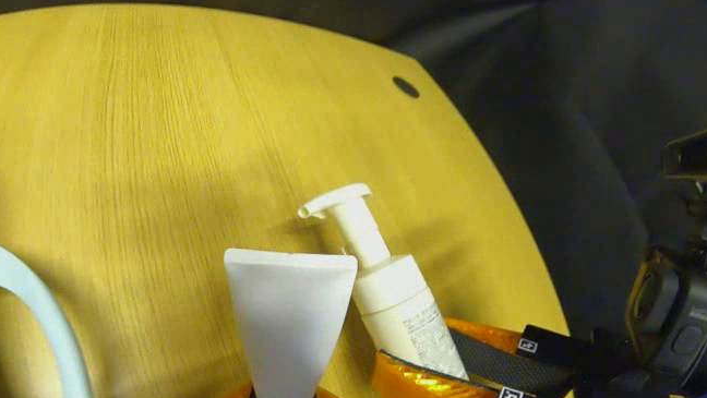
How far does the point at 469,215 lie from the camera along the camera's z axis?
414 mm

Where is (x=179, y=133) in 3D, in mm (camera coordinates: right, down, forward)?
(-131, -62, 242)

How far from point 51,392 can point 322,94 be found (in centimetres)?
39.5

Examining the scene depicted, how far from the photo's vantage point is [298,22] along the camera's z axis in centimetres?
50.3

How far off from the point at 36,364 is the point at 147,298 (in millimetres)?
81

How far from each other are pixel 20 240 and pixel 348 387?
23.4 centimetres

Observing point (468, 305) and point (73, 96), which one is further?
point (468, 305)

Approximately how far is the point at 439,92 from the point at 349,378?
1.926 feet

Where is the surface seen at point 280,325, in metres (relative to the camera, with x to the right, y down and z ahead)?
(-0.022, 0.044, 0.098)

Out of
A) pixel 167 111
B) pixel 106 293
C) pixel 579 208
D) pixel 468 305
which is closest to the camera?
pixel 106 293

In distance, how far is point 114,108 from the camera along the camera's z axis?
0.222 meters

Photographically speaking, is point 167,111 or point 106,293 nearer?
point 106,293

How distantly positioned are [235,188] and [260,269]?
16.1cm

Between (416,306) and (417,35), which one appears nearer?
(416,306)

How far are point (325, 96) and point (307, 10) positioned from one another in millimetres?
238

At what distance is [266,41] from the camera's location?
40.9 centimetres

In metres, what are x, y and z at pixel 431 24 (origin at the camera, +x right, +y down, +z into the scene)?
(0.165, -0.389, 0.595)

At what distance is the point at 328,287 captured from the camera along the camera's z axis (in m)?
0.099

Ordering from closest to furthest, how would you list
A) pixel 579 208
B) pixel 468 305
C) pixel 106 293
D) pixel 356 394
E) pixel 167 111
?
pixel 106 293
pixel 356 394
pixel 167 111
pixel 468 305
pixel 579 208

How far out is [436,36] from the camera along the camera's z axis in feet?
2.028

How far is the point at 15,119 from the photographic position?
0.539 feet

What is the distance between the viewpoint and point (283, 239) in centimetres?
23.8

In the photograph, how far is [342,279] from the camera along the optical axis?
100mm
